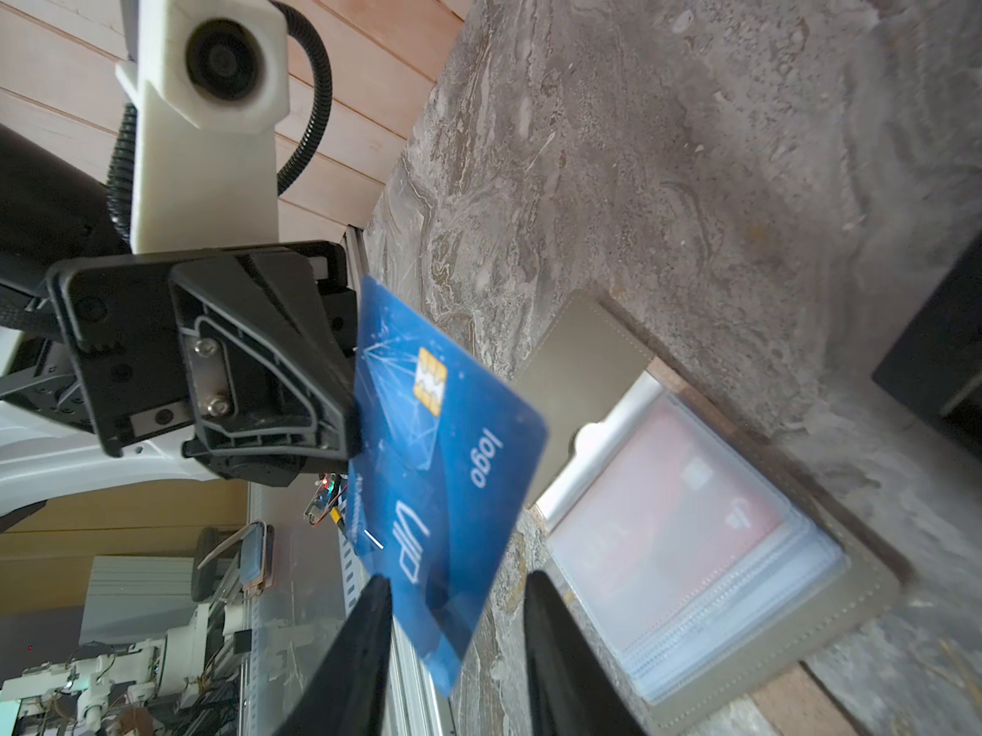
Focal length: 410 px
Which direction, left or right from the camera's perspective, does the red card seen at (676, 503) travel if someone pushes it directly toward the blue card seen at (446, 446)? left
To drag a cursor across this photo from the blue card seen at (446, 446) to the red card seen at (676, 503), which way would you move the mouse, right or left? right
